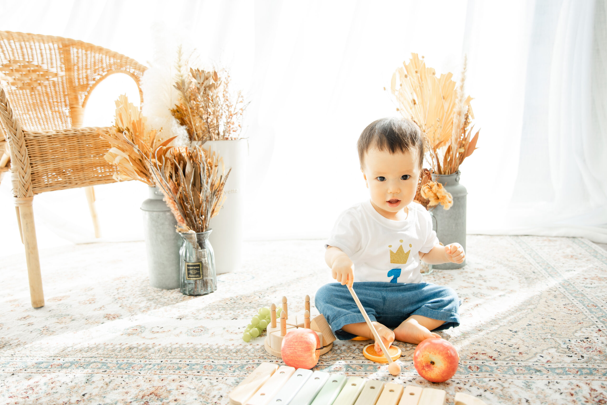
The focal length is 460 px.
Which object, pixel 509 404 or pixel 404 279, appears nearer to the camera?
pixel 509 404

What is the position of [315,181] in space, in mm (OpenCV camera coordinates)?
(66, -114, 2541)

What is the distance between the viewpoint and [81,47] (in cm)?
202

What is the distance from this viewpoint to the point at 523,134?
8.00ft

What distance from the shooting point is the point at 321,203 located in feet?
8.35

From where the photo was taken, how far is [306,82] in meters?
2.44

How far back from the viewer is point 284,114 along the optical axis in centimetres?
247

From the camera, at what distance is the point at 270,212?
8.38ft

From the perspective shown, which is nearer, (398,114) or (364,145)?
(364,145)

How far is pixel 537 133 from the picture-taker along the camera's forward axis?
7.95ft

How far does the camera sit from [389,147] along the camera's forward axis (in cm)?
124

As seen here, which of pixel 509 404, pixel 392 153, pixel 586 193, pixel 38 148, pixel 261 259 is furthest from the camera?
pixel 586 193

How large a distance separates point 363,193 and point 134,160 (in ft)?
4.38

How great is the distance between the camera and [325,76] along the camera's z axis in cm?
244

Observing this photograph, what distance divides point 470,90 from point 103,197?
2.10 meters

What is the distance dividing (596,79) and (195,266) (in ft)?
7.03

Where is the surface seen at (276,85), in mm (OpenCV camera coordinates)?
(-145, -617, 2436)

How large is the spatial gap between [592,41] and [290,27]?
1499 millimetres

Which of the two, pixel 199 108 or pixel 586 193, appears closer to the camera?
pixel 199 108

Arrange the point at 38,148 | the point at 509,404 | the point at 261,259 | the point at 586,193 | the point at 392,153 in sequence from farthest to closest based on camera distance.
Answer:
the point at 586,193 > the point at 261,259 > the point at 38,148 > the point at 392,153 > the point at 509,404

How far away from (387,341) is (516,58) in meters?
1.84

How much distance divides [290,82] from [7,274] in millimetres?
1570

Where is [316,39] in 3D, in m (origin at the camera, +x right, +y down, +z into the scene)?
(0.07, -0.85, 2.40)
